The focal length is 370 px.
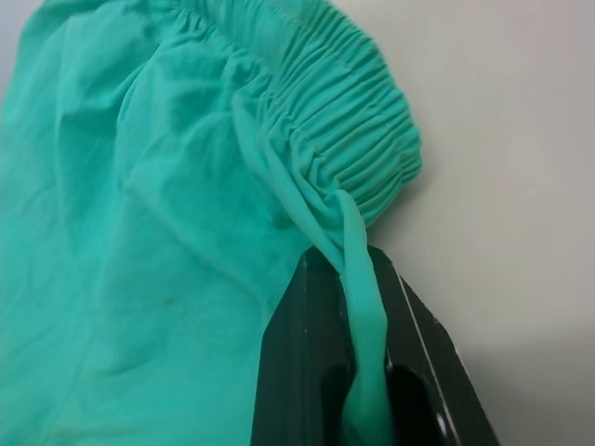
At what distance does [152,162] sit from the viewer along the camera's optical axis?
109 mm

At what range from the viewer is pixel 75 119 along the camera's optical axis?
0.134m

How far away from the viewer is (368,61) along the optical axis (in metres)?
0.089

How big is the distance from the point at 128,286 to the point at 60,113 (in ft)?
0.251

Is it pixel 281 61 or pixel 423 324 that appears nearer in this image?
pixel 423 324

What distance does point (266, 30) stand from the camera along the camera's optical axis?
3.81 inches

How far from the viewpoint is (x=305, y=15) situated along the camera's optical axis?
9.2 centimetres

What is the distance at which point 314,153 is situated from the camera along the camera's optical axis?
0.085 m

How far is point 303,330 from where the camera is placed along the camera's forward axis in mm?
59

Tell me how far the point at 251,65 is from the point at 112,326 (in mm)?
88

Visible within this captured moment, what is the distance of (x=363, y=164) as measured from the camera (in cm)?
8.2

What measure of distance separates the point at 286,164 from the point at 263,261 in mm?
25

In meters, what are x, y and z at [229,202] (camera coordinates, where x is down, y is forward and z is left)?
(-0.006, 0.099, 0.017)

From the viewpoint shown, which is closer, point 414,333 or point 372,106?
point 414,333

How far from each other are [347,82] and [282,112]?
1.8 cm

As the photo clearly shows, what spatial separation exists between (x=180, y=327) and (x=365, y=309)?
61 mm

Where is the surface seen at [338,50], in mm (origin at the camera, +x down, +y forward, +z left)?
(-43, 90, -11)

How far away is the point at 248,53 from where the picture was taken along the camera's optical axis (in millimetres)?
102

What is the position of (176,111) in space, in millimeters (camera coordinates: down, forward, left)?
(-33, 109, 35)

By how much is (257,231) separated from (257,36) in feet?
0.176
